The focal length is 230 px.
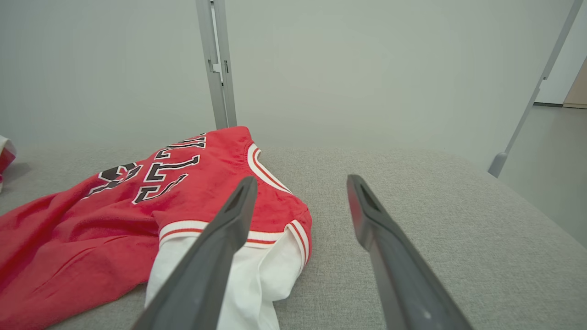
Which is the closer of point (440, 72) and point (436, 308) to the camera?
point (436, 308)

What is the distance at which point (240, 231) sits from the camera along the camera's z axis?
0.270ft

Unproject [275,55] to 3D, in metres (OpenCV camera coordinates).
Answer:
(-0.049, -0.320, 0.656)

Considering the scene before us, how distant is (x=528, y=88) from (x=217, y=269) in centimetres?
100.2

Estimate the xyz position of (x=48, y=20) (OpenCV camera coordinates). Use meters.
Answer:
(-0.720, -0.429, 0.614)

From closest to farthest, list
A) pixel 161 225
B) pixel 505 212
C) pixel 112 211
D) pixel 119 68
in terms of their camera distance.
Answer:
pixel 161 225 < pixel 112 211 < pixel 505 212 < pixel 119 68

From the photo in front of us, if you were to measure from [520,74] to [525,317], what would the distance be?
0.784 metres

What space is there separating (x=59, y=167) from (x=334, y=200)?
461mm

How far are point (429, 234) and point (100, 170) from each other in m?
0.488

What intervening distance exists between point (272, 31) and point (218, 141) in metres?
0.456

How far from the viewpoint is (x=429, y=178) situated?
371 mm

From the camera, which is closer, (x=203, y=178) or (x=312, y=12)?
(x=203, y=178)

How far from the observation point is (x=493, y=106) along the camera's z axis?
2.299 feet

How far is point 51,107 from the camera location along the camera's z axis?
75.4 centimetres

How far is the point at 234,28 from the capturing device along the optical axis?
0.625 m

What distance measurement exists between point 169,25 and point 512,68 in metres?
1.008

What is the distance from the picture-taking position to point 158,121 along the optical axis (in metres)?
0.772

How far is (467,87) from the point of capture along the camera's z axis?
676mm

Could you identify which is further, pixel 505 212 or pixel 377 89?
pixel 377 89

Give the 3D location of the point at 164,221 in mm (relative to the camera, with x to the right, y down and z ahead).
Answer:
(-112, 49, 198)

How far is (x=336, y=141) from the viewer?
2.554 feet

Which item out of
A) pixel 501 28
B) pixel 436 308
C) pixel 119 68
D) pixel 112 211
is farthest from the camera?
pixel 119 68

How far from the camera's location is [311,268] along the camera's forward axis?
21.9 centimetres
